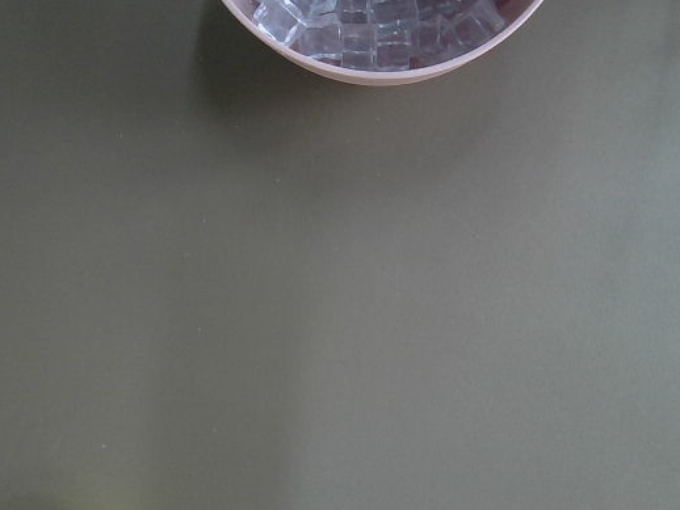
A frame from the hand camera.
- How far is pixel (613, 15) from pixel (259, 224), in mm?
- Around 273 mm, point to point.
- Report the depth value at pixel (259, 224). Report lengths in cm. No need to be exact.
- Looks like 40 cm.
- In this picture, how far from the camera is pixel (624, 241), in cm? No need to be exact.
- 39 cm.
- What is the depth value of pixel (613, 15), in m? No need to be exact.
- Looks like 0.39 m.
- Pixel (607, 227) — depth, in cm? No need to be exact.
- Maybe 39 cm.
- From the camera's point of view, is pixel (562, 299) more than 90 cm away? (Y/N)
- N
